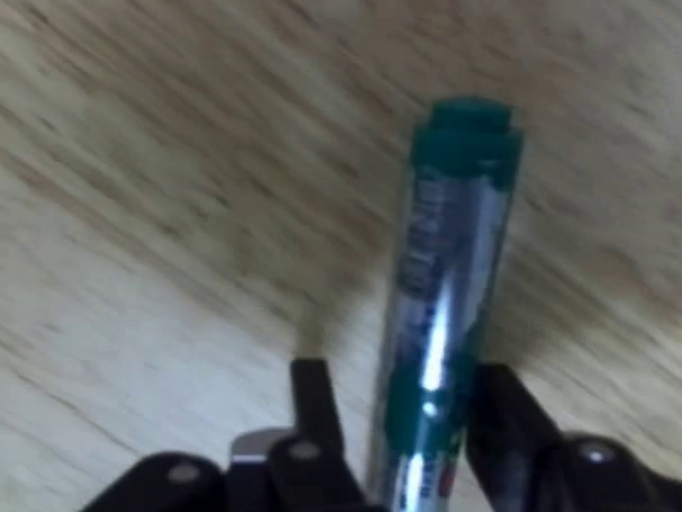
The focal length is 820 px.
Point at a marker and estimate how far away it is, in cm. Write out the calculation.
Position in the image: (448, 271)
Opposite edges: (385, 324), (480, 341)
Apparent size = √((480 - 385)² + (341 - 324)²) = 97 px
Actual size ≈ 1.8 cm
Depth = focal length · actual size / apparent size = 820 · 1.8 / 97 = 15.2 cm
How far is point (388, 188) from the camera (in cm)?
16.2
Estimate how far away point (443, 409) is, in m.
0.159
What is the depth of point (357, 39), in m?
0.152
